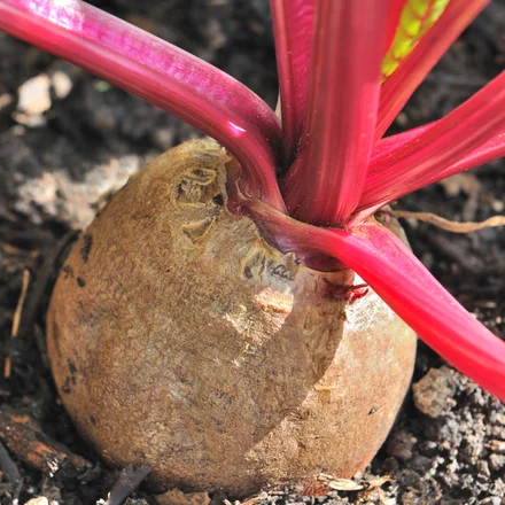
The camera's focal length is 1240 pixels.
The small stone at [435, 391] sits 0.269 metres from the camera.
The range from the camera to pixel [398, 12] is 0.215 metres.
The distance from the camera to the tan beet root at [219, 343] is 0.234 metres.
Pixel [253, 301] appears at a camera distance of 0.232 metres.
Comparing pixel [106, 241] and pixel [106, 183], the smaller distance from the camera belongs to pixel [106, 241].
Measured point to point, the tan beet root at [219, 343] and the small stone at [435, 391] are 0.061 metres apart.
